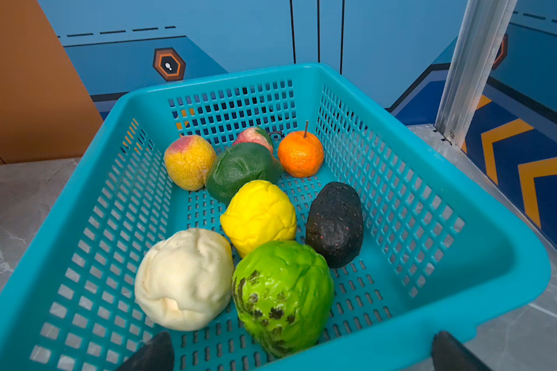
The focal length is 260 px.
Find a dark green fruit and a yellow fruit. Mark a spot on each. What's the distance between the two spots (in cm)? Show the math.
Dark green fruit: at (335, 212), depth ≈ 20.8 cm
Yellow fruit: at (258, 219), depth ≈ 20.0 cm
Difference in the image plane ≈ 6.0 cm
Depth difference = 20.8 − 20.0 = 0.8 cm
Total distance = √(difference in the image plane² + depth difference²) = √(6.0² + 0.8²) = 6.1 cm
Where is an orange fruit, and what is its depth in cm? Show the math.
Position in the image: (299, 150)
Edges: (288, 133), (313, 174)
Span in the image = √((313 − 288)² + (174 − 133)²) = 48 px
Physical span ≈ 5.5 cm
Distance = focal length × physical span ÷ span in the image = 260 × 5.5 ÷ 48 = 29.8 cm
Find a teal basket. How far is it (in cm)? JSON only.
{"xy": [451, 264], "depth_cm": 17.0}
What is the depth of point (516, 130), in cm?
34.2
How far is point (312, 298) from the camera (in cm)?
15.3
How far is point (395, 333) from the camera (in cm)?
10.5
